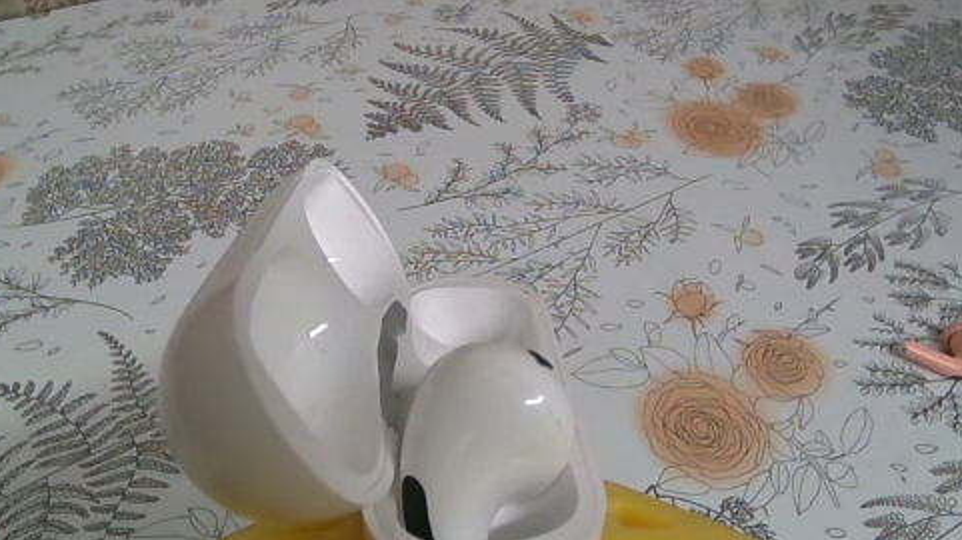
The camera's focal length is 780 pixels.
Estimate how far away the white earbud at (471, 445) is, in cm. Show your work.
True size ≈ 1.6 cm
Opposite edges: (403, 445), (573, 445)
Size in the image = 573 - 403 = 170 px
Distance from the camera = focal length · true size / size in the image = 780 · 1.6 / 170 = 7.3 cm
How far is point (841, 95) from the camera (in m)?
0.398
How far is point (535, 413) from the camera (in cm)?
7.1
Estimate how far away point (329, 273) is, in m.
0.079
